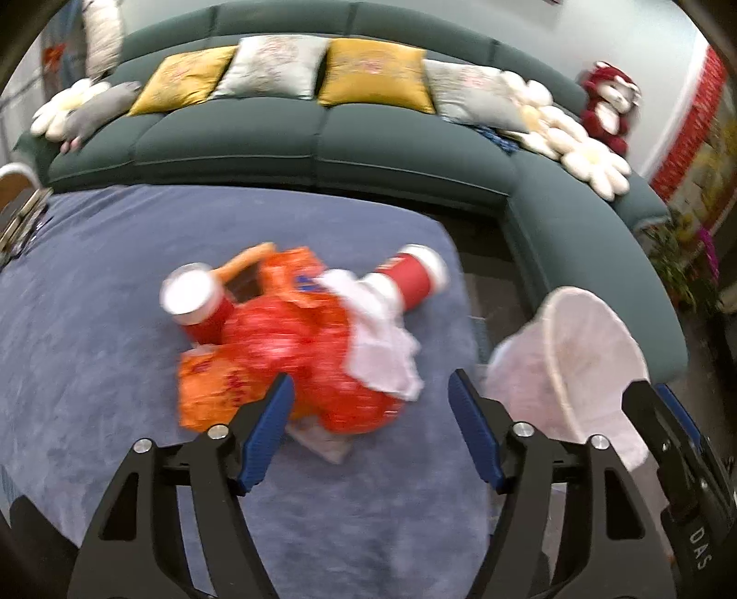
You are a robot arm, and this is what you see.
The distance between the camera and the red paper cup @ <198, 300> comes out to 19.9 cm.
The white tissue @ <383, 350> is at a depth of 20.4 cm.
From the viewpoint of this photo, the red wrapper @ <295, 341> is 18.7 cm away.
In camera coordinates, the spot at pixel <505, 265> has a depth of 111.4 cm.
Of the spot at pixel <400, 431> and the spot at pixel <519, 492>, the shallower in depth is the spot at pixel <519, 492>.
